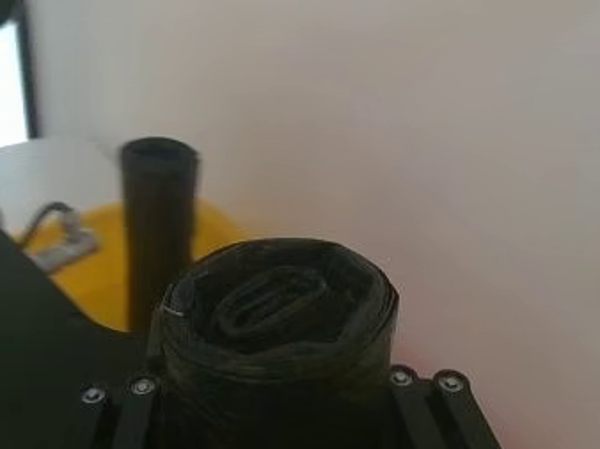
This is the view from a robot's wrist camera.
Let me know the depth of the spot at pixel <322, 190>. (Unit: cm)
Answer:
Approximately 45.9 cm.
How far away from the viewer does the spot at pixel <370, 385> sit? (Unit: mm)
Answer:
Approximately 124 mm.
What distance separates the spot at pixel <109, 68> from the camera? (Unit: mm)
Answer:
Approximately 700 mm.
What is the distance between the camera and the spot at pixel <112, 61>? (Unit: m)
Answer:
Approximately 0.687 m.
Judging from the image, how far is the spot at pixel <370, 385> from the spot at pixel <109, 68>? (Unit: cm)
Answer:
Approximately 64.1 cm.
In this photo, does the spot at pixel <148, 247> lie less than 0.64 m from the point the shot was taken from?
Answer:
Yes.
